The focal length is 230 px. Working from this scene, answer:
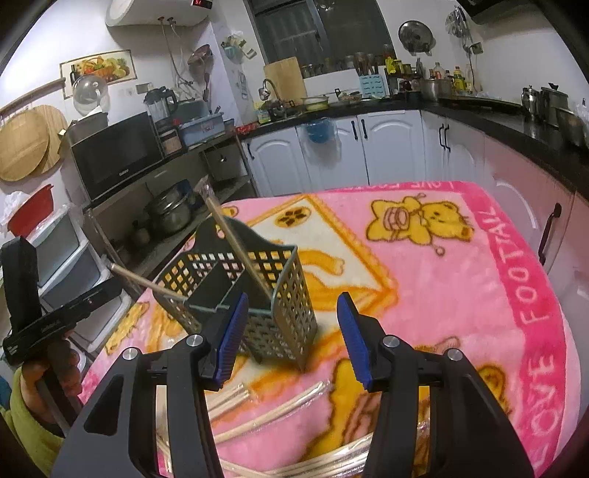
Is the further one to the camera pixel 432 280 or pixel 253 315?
pixel 432 280

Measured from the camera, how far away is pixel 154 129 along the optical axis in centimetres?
79.1

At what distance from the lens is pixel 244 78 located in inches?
65.41

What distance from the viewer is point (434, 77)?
3.037ft

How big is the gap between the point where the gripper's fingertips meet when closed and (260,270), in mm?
128

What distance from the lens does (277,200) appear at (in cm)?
64.9

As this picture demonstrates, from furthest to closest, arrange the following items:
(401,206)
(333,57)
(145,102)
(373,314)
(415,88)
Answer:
(333,57), (415,88), (145,102), (401,206), (373,314)

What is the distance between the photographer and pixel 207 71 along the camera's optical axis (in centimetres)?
141.0

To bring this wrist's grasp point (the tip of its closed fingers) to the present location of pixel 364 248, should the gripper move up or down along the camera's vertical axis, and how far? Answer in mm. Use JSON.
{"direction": "up", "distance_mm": 26}

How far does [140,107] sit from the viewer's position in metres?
1.053

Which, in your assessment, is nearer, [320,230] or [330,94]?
[320,230]

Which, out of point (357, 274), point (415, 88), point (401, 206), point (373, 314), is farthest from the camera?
point (415, 88)

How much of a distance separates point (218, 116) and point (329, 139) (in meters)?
0.784

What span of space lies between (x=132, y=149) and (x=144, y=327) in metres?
0.783

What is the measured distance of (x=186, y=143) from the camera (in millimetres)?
1135

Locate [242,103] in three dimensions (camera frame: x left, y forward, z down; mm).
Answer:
(440, 1673, -1213)

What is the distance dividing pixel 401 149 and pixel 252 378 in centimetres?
144.3

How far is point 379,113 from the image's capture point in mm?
1135

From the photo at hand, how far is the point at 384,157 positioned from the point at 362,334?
4.786 ft

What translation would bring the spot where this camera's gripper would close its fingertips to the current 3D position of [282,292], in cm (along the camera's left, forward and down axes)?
(0.9, 5.6, 0.6)

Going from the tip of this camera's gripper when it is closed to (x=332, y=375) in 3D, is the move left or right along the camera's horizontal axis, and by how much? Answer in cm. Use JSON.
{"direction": "right", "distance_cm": 4.2}

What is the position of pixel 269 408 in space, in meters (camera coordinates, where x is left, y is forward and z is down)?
(0.024, 0.194, 0.180)

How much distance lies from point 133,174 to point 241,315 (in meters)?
0.974

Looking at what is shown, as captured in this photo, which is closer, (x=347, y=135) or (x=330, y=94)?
(x=347, y=135)

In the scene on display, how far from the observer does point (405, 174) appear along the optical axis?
1.311 metres

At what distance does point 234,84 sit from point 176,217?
52.49 inches

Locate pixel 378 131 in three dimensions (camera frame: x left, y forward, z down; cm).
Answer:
(-53.3, 120.5, -68.6)
